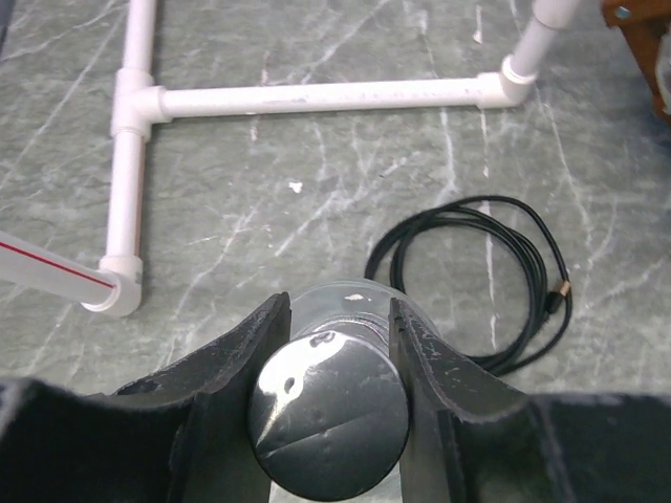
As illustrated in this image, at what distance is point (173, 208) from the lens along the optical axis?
43.2 centimetres

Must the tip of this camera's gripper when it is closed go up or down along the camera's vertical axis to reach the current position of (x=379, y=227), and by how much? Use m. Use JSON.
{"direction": "up", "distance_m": 0.040}

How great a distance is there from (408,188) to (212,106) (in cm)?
20.1

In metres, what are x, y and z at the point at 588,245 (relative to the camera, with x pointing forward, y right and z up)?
(0.400, 0.232, 0.005)

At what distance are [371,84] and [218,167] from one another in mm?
166

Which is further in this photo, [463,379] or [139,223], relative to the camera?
[139,223]

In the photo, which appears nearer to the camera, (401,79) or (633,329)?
(633,329)

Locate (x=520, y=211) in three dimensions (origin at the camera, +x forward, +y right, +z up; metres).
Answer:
(0.412, 0.172, 0.038)

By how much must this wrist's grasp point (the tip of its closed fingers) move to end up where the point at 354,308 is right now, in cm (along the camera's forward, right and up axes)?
(0.0, 0.4, 0.0)

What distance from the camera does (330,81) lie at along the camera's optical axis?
463 mm

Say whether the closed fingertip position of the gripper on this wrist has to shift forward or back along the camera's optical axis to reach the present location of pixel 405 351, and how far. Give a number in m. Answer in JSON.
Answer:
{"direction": "back", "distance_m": 0.045}

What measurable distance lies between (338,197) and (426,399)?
358 mm

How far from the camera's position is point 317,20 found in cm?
48.6

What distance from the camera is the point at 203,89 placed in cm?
43.7

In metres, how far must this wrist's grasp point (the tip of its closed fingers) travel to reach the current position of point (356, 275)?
0.256

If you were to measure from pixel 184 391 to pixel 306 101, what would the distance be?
39.1 centimetres

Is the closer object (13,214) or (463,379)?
(463,379)

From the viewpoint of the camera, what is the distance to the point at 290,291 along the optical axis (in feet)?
1.322

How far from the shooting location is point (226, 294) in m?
0.406

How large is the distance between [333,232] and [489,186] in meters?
0.153

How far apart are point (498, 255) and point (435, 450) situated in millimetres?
360

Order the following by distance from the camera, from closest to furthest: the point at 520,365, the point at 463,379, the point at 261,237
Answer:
the point at 463,379
the point at 520,365
the point at 261,237

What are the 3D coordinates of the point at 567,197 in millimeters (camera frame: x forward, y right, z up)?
(414, 219, 51)

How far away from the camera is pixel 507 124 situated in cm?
43.9

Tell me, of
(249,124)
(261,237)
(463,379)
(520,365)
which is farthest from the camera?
(249,124)

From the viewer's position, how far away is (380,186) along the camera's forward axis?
0.427m

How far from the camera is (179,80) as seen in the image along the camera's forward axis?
1.550 ft
